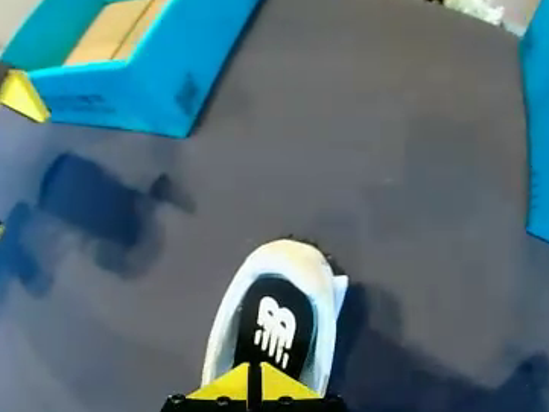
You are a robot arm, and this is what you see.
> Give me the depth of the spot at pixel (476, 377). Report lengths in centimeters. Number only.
24.1
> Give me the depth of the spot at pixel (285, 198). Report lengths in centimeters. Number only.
32.9
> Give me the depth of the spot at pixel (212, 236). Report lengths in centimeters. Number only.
32.9
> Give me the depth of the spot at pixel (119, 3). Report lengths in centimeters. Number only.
50.8
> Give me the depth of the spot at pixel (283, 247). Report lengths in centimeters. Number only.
21.2
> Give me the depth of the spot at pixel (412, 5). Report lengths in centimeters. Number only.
38.9
